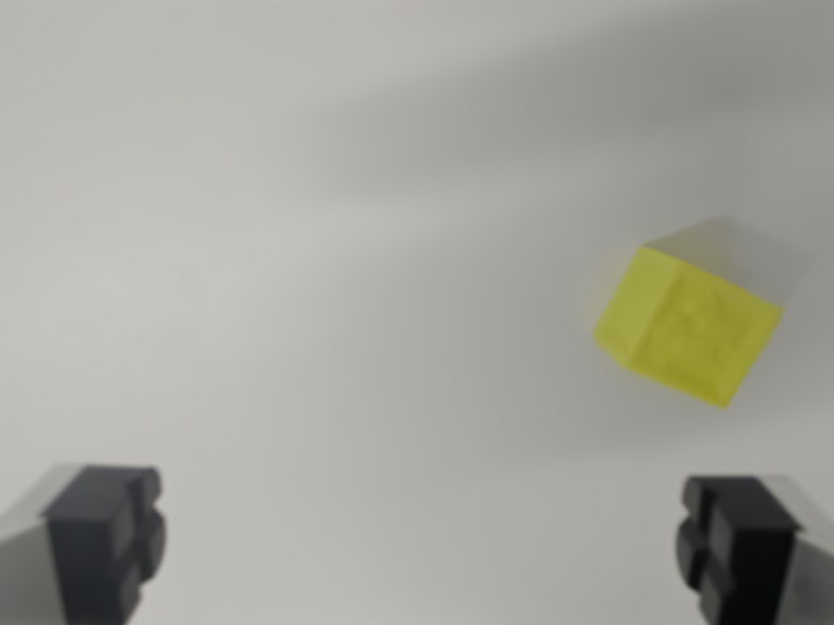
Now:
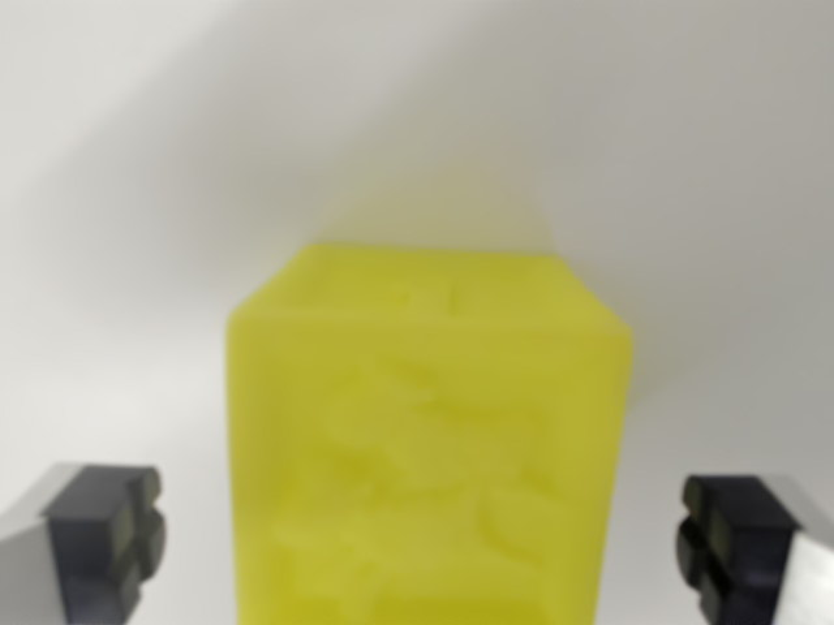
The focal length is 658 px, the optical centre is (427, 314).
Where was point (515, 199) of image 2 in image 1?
[723, 253]
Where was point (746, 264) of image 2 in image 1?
[790, 310]
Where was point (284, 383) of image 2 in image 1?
[681, 278]
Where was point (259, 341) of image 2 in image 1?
[680, 264]
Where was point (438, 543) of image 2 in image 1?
[696, 346]
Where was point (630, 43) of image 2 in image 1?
[785, 215]
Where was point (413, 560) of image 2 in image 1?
[686, 348]
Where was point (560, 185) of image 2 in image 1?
[741, 254]
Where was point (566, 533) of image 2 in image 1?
[735, 356]
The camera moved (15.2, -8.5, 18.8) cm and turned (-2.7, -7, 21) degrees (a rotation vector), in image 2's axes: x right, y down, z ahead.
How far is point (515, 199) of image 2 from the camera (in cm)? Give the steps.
Same point in image 1: (723, 253)
Lens distortion: small
With the camera's turn undone = (723, 253) rotated by (2.7, 7, -21) degrees = (776, 92)
Shift in x = 776 − 515 = 261 px
Pixels from centre = 776 − 427 = 349 px
Depth = (focal length × move right − pixels from centre × move ahead) ÷ shift = (658 × 15.2 − 349 × 18.8) ÷ 261 = (10001.6 − 6561.2) ÷ 261 = 3440.4 ÷ 261 = 13.2 cm
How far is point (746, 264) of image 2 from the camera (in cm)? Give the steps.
Same point in image 1: (790, 310)
Lens distortion: small
With the camera's turn undone = (790, 310) rotated by (2.7, 7, -21) degrees = (870, 122)
Shift in y = 122 − 264 = -142 px
Pixels from centre = 122 − 314 = -192 px
Depth = (focal length × move down − pixels from centre × move ahead) ÷ shift = (658 × (-8.5) − (-192) × 18.8) ÷ (-142) = (-5593 − (-3609.6)) ÷ (-142) = -1983.4 ÷ (-142) = 14.0 cm
